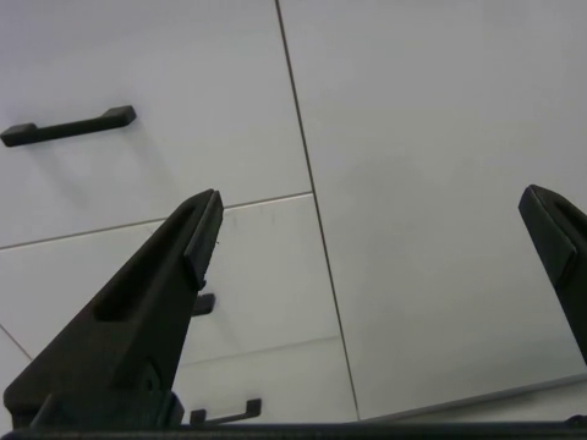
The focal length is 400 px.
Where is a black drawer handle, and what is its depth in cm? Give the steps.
Location: (67, 126)
Edge pixels: (1, 138), (135, 114)
Apparent size = sqrt((135 - 1)^2 + (138 - 114)^2) = 136 px
True size: about 10.6 cm
Depth = focal length * true size / apparent size = 400 * 10.6 / 136 = 31.2 cm
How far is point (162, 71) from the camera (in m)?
0.328
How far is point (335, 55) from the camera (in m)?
0.338
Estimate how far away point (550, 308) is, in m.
0.567
